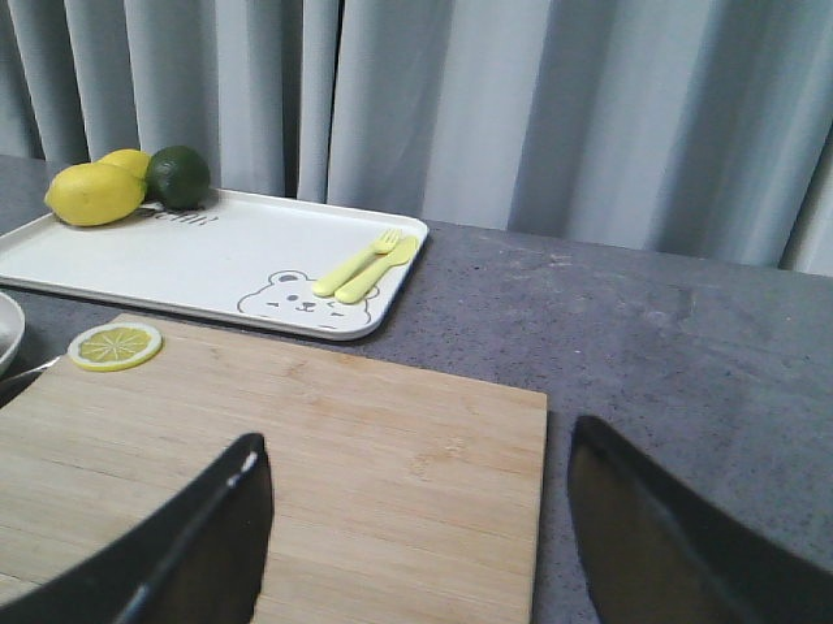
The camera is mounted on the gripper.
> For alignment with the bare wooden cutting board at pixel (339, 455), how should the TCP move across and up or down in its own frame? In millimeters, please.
Move the gripper 47mm left and 145mm down.
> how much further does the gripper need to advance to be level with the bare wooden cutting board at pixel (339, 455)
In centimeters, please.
21.7cm along the approach axis.
